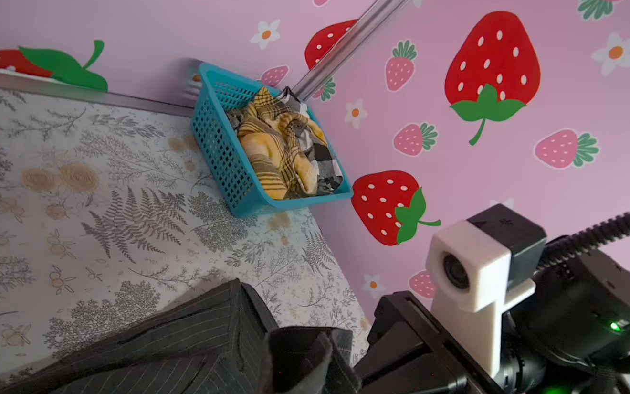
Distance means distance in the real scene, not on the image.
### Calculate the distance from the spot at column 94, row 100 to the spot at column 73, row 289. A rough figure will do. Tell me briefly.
11 inches or so.

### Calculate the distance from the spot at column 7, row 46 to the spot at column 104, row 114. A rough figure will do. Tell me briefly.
4 inches or so.

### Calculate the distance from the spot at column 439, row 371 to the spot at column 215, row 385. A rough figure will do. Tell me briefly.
13 inches or so.

